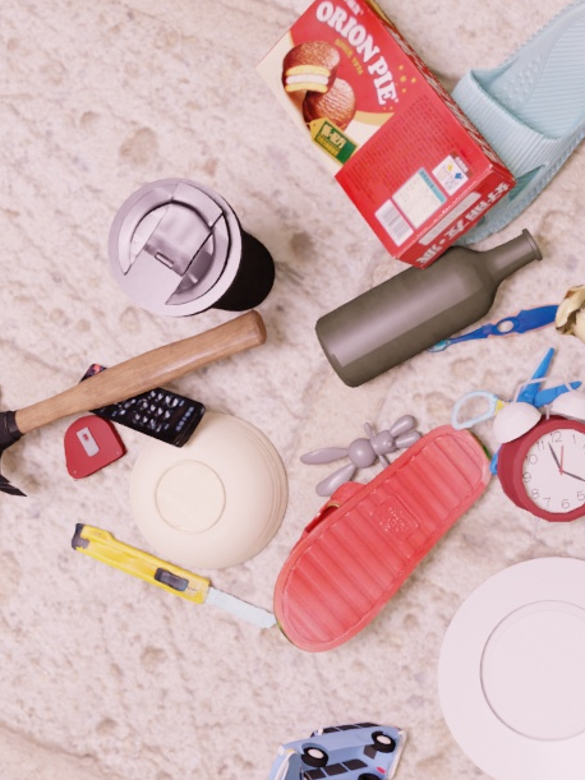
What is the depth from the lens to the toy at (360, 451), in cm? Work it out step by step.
Edges: (316, 486), (421, 434)
Real size across the view ≈ 10.8 cm
Apparent size = √((421 - 316)² + (486 - 434)²) = 117 px
Focal length ≈ 1170 px
Depth = focal length · real size / apparent size = 1170 · 10.8 / 117 = 108.0 cm
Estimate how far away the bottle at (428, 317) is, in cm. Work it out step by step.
Edges: (326, 359), (538, 245)
Real size across the view ≈ 21.3 cm
Apparent size = √((538 - 326)² + (359 - 245)²) = 241 px
Depth = focal length · real size / apparent size = 1170 · 21.3 / 241 = 103.4 cm
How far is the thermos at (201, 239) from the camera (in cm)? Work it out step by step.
Edges: (108, 257), (272, 257)
Real size across the view ≈ 13.9 cm
Apparent size = 272 - 108 = 164 px
Depth = focal length · real size / apparent size = 1170 · 13.9 / 164 = 99.2 cm
